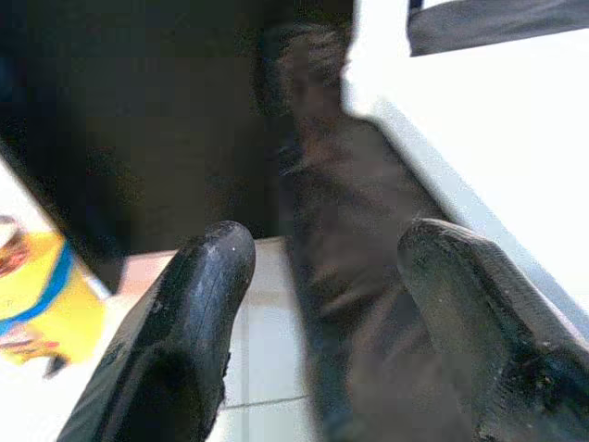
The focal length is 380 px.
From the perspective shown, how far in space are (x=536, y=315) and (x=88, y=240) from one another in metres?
0.941

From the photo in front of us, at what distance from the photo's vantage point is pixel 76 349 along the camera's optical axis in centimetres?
82.6

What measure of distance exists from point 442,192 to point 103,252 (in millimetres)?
825

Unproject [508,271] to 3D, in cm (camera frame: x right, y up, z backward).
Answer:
(4.0, -1.0, -6.9)

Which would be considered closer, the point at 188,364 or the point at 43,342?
the point at 188,364

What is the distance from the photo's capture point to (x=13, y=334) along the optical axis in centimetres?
75.2

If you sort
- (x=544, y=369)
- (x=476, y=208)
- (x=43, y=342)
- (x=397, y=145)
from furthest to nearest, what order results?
(x=43, y=342) → (x=397, y=145) → (x=476, y=208) → (x=544, y=369)

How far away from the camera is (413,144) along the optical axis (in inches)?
11.94

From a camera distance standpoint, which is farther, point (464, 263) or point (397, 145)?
point (397, 145)

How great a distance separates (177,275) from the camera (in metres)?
0.070

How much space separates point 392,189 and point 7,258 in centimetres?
78.0

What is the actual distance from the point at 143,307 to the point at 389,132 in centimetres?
31.4

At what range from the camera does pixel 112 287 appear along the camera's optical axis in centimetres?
89.4

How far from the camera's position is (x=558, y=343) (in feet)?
0.183

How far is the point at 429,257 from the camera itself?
0.086m

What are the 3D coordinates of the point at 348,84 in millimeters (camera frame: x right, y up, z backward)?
(50, 126, -346)

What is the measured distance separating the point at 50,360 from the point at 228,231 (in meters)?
0.922

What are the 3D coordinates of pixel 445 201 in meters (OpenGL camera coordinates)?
(0.104, 0.013, -0.257)

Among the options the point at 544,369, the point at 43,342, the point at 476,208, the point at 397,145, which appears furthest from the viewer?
the point at 43,342

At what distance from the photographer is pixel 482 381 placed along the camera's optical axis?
0.068m

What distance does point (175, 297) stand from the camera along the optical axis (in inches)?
2.55

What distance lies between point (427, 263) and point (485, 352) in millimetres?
25

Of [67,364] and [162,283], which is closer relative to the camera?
[162,283]
